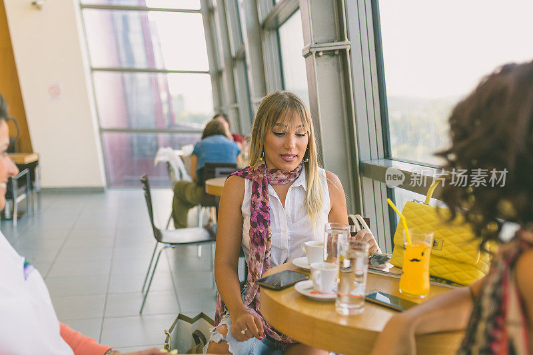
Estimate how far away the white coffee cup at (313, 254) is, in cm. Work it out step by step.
Endpoints: (309, 241), (309, 265)
Actual size ≈ 7.5 cm
Size in the image = 265 - 241 = 24 px
Focal length ≈ 460 px
Distance from the camera = focal length × actual size / size in the image = 460 × 7.5 / 24 = 143.8 cm
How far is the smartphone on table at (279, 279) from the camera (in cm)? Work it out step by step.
Endpoints: (261, 287), (306, 273)
Actual size ≈ 13.3 cm
Size in the image = √((306 - 261)² + (287 - 273)²) = 47 px
Distance from the camera = focal length × actual size / size in the image = 460 × 13.3 / 47 = 130.2 cm
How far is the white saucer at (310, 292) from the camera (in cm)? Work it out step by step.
Endpoints: (298, 282), (332, 300)
Actual size ≈ 10.1 cm
Size in the image = √((332 - 298)² + (300 - 282)²) = 38 px
Distance from the camera = focal length × actual size / size in the image = 460 × 10.1 / 38 = 122.3 cm
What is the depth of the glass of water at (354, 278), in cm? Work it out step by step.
Endpoints: (355, 240), (348, 316)
Actual size ≈ 17.7 cm
Size in the image = √((355 - 348)² + (316 - 240)²) = 76 px
Distance from the camera = focal length × actual size / size in the image = 460 × 17.7 / 76 = 107.1 cm
